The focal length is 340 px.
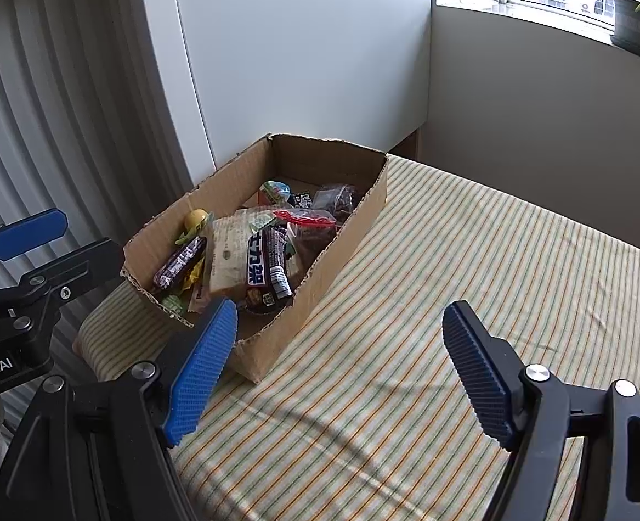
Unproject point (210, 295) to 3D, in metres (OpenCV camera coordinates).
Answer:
(-0.089, 0.030, 0.266)

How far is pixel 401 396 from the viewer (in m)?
0.230

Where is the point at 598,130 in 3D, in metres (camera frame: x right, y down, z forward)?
(0.606, -0.259, 0.507)

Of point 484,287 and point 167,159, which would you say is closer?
point 484,287

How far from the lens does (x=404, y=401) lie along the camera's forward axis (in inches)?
8.94

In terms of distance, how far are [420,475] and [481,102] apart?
77.3cm

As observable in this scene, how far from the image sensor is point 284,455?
20.7 cm

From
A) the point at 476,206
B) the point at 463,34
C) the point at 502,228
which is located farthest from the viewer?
the point at 463,34

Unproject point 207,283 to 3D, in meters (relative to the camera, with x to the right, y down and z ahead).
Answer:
(-0.095, 0.021, 0.276)

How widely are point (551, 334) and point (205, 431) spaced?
292 mm

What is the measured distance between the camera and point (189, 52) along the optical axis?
28.7 cm

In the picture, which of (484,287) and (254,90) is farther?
(254,90)

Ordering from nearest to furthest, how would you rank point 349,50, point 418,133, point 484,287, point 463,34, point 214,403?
point 214,403, point 484,287, point 349,50, point 463,34, point 418,133

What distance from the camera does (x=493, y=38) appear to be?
0.550 metres

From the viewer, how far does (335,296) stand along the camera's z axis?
0.301m

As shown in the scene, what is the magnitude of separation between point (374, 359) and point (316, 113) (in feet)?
1.263

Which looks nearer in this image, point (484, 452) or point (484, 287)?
point (484, 452)

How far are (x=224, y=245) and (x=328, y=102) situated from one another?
1.071ft

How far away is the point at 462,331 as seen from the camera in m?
0.095

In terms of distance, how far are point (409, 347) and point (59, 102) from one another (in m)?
0.473

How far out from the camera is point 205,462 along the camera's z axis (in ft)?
0.665

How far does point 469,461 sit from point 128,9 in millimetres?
503

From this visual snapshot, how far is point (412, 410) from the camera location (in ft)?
0.727
